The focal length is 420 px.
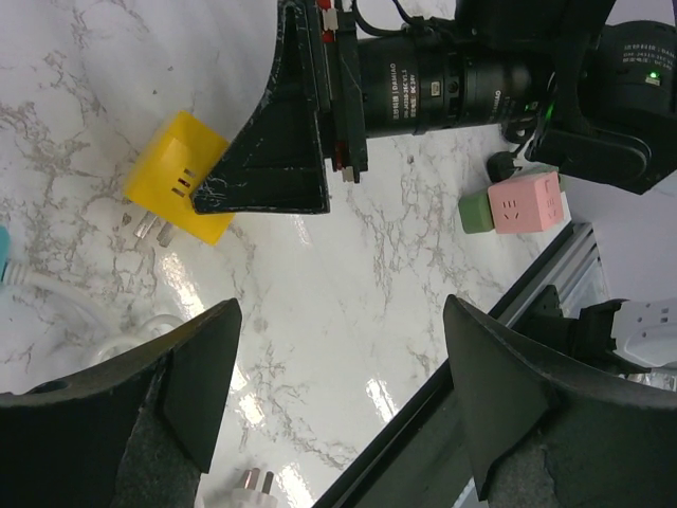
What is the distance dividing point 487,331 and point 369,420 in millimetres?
333

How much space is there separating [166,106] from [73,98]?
0.187ft

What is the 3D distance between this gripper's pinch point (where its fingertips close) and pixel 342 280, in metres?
0.242

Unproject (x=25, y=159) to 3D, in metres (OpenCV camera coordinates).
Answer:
(-0.188, -0.057, 0.242)

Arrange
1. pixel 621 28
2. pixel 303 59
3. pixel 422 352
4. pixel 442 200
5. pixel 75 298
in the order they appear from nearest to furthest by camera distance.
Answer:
pixel 303 59
pixel 621 28
pixel 75 298
pixel 422 352
pixel 442 200

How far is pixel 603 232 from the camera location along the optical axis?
0.769 m

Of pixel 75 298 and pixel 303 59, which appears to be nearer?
pixel 303 59

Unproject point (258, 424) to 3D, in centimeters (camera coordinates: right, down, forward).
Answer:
(-6.9, 13.6, 33.2)

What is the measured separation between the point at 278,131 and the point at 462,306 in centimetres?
13.0

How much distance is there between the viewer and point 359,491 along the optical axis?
0.397 m

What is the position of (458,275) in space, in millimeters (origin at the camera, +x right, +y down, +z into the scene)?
(139, 24, 506)

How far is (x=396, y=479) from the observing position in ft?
1.388

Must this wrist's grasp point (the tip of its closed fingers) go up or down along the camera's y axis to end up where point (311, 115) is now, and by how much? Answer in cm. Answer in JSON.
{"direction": "up", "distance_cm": 8.4}

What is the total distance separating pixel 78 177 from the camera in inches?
10.16

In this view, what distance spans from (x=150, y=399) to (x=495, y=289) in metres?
0.535

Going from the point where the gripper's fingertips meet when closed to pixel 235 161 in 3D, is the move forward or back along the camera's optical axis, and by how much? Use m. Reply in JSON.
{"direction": "forward", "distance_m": 0.068}

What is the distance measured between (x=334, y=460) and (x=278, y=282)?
0.576 feet

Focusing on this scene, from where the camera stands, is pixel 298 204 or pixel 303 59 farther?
pixel 298 204

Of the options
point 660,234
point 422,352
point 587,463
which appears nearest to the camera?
point 587,463

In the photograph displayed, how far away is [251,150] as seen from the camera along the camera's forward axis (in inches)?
8.40

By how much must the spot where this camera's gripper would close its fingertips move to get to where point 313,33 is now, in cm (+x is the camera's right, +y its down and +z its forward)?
(-1.2, -11.4, 2.8)

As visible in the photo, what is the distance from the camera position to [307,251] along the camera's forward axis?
1.204 feet

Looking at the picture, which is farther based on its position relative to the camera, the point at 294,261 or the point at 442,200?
the point at 442,200

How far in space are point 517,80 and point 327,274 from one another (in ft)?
0.733

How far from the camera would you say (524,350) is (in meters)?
0.095

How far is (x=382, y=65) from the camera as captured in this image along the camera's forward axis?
0.722ft

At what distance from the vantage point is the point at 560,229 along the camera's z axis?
69.3cm
